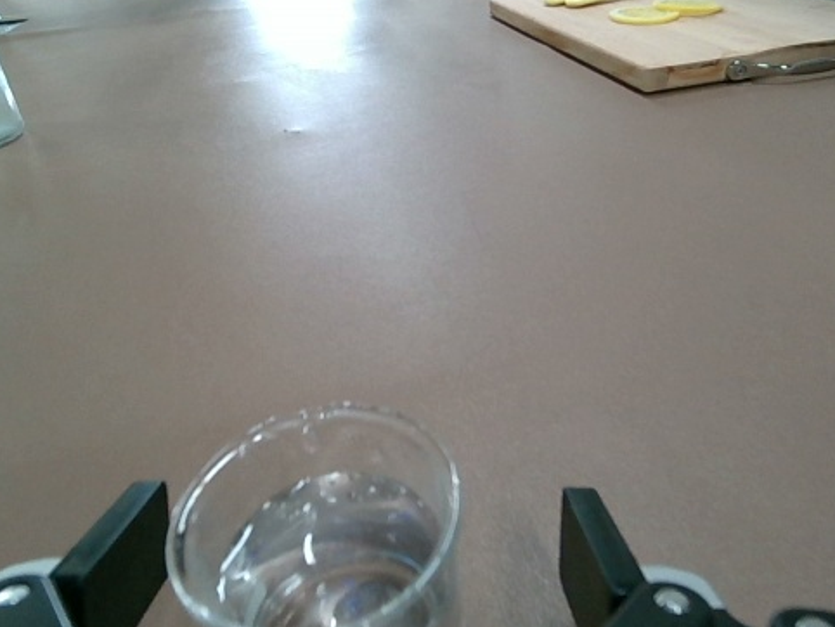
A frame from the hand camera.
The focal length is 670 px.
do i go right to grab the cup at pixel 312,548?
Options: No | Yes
No

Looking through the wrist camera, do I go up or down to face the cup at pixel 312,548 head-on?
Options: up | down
down

